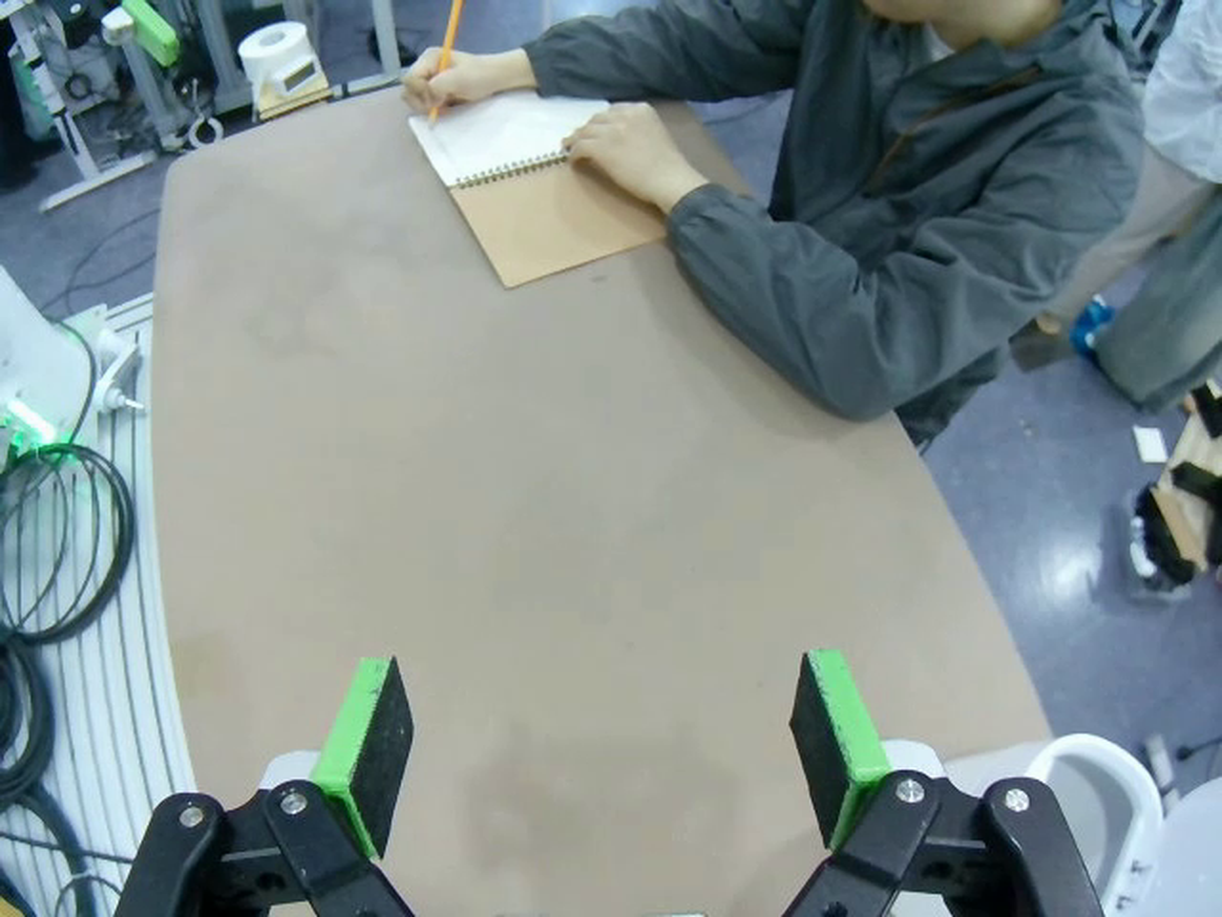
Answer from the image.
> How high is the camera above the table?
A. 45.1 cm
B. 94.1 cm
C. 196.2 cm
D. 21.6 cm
A
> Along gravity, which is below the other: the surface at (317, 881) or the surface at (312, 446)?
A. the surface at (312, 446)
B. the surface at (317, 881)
A
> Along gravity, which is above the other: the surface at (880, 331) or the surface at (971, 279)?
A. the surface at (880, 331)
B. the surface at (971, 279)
B
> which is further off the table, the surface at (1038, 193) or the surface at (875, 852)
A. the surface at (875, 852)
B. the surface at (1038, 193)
A
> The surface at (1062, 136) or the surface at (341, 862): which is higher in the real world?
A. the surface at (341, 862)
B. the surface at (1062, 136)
A
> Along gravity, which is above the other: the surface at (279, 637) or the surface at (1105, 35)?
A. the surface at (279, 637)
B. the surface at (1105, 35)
B
